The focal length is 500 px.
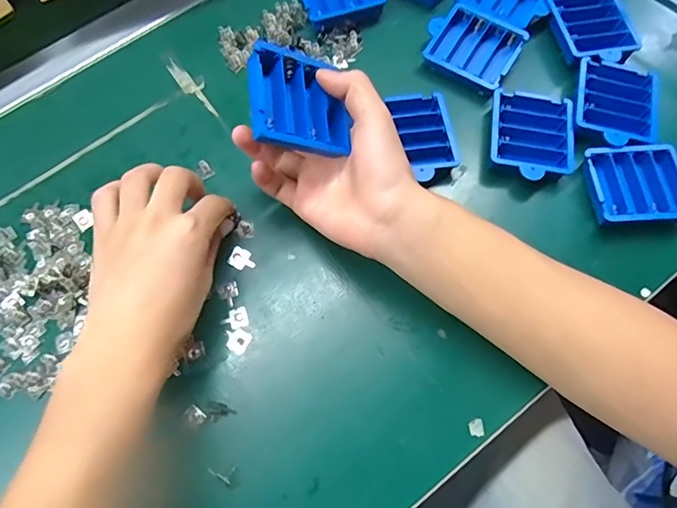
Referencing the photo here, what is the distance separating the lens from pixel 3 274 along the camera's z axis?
0.378 metres

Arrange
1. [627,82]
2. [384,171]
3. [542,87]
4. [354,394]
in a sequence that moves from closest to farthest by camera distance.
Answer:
[384,171] → [354,394] → [627,82] → [542,87]

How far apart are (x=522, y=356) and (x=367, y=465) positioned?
12.5cm

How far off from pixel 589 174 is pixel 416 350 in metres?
0.195

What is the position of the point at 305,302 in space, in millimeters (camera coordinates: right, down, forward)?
(-24, 36, 370)

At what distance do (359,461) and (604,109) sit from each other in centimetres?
33.5

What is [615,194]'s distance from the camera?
1.250 ft

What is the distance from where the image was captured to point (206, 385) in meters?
0.351

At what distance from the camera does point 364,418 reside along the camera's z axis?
0.342 meters

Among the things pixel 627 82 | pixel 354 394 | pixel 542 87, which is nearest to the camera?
pixel 354 394

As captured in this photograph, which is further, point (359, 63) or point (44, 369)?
point (359, 63)

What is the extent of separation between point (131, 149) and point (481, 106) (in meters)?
0.300

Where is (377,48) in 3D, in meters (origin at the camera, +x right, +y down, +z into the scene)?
(0.035, -0.187, 0.452)

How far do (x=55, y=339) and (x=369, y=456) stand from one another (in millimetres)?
240

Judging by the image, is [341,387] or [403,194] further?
[341,387]

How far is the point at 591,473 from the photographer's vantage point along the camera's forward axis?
0.428 m

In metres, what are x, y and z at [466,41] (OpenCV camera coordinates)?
(0.116, -0.193, 0.451)

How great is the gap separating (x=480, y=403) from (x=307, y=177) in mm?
199

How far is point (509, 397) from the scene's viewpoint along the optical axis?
340 mm

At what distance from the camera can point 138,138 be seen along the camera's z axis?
415 mm

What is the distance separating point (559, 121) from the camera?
40.4 centimetres

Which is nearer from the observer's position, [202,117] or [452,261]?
[452,261]

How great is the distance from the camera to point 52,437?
266mm
